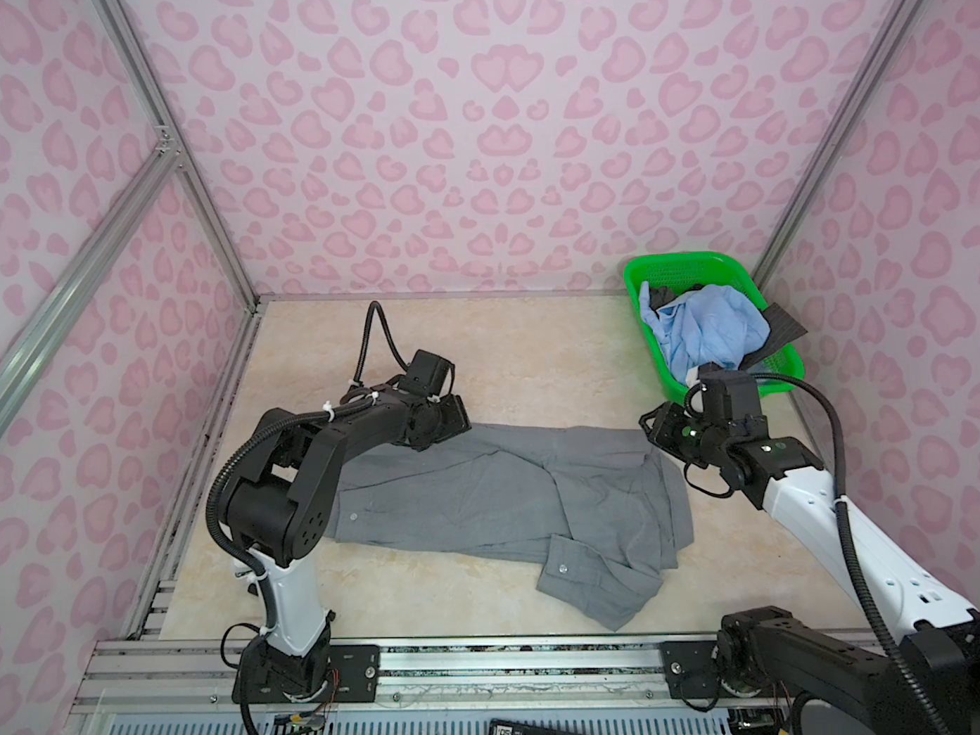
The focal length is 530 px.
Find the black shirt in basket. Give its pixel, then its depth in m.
(783, 330), 1.009 m
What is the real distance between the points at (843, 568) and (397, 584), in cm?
61.1
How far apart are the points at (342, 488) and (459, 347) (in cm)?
38.0
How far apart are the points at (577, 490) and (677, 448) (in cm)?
22.1
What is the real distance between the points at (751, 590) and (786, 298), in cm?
64.2
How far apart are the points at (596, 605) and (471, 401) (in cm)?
42.1
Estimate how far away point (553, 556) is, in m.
0.83
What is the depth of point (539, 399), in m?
1.05
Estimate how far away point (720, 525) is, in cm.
89.2
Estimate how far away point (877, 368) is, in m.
0.91
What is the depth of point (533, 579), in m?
0.83
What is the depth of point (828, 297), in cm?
102.4
